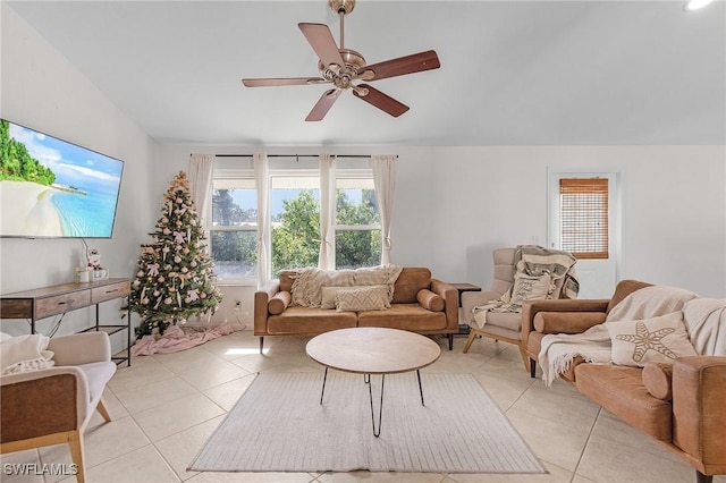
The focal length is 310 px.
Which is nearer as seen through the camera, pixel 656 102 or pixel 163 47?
pixel 163 47

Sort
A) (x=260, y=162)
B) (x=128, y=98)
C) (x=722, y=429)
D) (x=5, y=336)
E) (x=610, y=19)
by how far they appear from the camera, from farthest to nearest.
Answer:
(x=260, y=162) → (x=128, y=98) → (x=610, y=19) → (x=5, y=336) → (x=722, y=429)

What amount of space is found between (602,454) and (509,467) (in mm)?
592

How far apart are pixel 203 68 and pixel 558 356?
12.2 ft

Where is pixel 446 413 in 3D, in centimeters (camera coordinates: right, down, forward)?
(57, 118, 211)

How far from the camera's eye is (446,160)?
4223 millimetres

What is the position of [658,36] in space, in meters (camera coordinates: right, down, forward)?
(2.43, -1.69, 2.53)

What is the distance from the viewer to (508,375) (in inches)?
107

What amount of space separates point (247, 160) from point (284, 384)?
2.99 m

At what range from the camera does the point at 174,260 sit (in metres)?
3.49

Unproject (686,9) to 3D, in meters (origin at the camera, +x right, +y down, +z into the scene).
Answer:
(2.43, -1.74, 2.30)

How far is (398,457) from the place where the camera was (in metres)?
1.69

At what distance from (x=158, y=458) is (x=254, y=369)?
3.85 feet

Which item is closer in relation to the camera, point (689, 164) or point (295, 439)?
point (295, 439)

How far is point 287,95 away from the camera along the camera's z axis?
3.15 metres

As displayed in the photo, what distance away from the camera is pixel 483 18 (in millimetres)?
2281

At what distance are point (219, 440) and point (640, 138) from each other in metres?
5.56

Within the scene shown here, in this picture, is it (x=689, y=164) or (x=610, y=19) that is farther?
(x=689, y=164)

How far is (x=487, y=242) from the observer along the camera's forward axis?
4227 mm

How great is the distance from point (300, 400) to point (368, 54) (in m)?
2.81

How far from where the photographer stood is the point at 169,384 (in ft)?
8.41

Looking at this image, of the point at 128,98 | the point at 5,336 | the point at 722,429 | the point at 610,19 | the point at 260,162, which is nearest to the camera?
the point at 722,429

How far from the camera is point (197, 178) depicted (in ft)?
13.3
